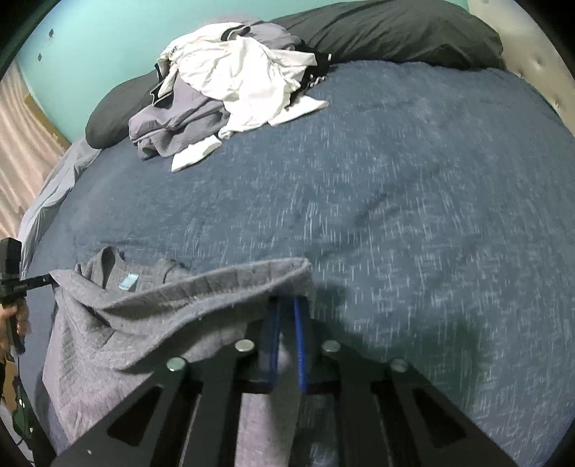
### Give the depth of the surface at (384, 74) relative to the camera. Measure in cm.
36.8 cm.

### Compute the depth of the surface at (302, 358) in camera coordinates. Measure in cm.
7.3 cm.

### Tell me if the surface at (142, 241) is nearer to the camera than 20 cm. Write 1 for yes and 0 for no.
0

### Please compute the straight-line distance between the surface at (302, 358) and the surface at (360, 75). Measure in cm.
57.2 cm.

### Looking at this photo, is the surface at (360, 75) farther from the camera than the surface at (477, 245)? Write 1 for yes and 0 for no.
1

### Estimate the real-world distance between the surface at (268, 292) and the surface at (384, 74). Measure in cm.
55.5 cm.

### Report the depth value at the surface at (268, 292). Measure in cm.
11.9 cm.

